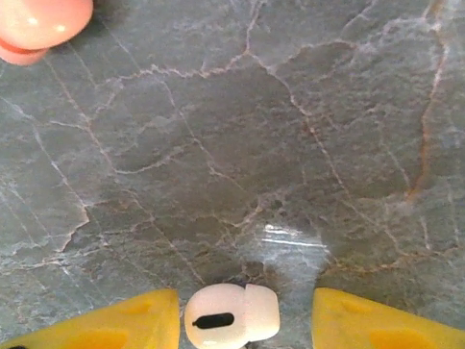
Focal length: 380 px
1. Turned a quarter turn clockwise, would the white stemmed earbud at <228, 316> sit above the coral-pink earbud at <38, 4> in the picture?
no
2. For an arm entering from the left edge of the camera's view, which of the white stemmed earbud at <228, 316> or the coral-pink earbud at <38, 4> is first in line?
the coral-pink earbud
